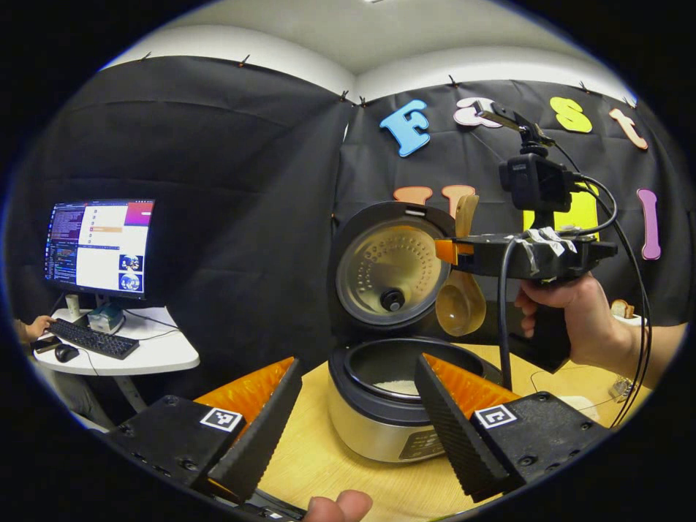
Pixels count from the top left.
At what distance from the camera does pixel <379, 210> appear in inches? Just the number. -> 11.0
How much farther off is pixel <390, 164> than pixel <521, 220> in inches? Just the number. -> 11.9
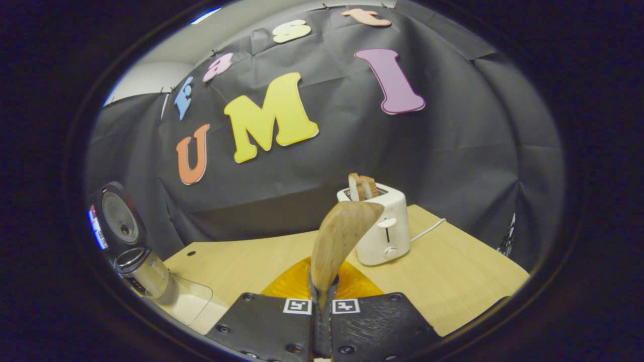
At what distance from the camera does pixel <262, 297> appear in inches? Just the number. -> 2.7
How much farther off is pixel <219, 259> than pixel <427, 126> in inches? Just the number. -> 3.9
